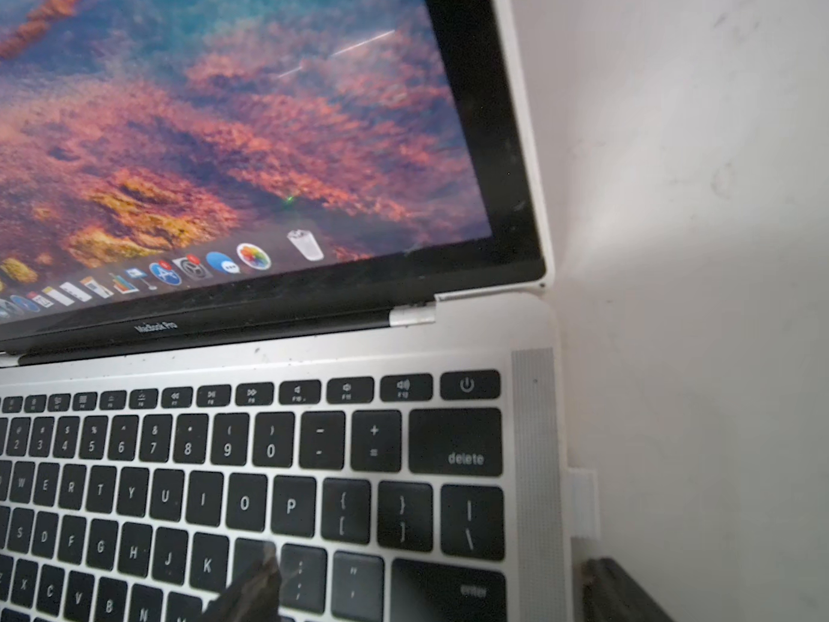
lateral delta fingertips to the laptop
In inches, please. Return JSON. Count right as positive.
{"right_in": -2}
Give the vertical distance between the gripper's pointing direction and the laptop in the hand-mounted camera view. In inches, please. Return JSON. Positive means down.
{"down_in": -3}
